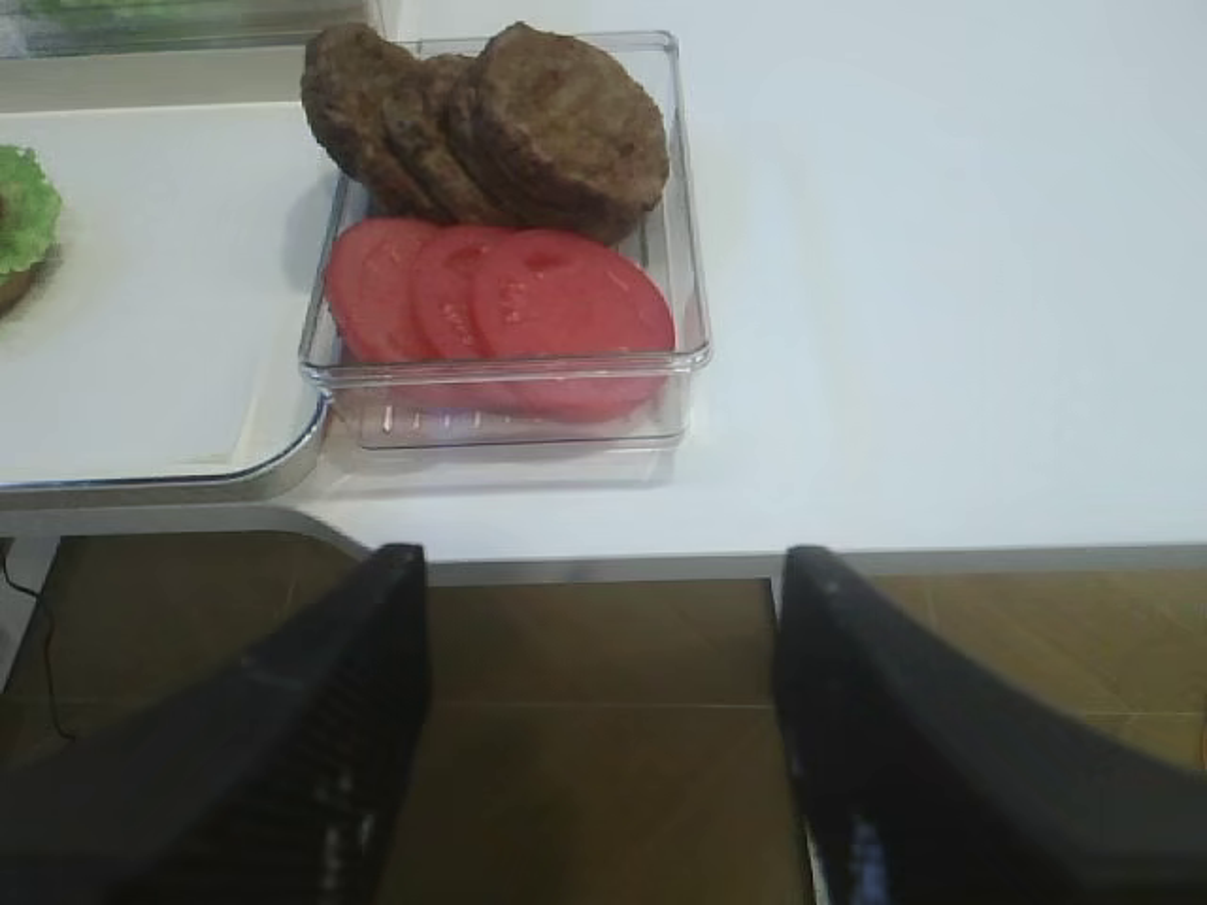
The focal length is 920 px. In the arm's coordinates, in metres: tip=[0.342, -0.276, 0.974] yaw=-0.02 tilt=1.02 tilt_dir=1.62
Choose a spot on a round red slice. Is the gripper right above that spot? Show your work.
Round red slice: pixel (366, 281)
Going straight down, the gripper lands at: (659, 865)
Gap right in the picture ~ -0.094 m
Gap up in the picture ~ 0.175 m
Picture right, in the arm's axes = (cos(yaw), sin(yaw)) = (cos(-0.02), sin(-0.02)) = (1.000, -0.020)
Picture up, in the arm's axes = (-sin(yaw), cos(yaw)) = (0.020, 1.000)
Move = gap right * picture right + gap up * picture up = -0.094 * (1.000, -0.020) + 0.175 * (0.020, 1.000) = (-0.090, 0.177) m
Goal = tip + move = (0.342, -0.276) + (-0.090, 0.177) = (0.252, -0.099) m
Distance to move = sqrt((-0.090)**2 + 0.177**2) = 0.199 m
Lined up (within 0.02 m)? 0.199 >= 0.02, so no
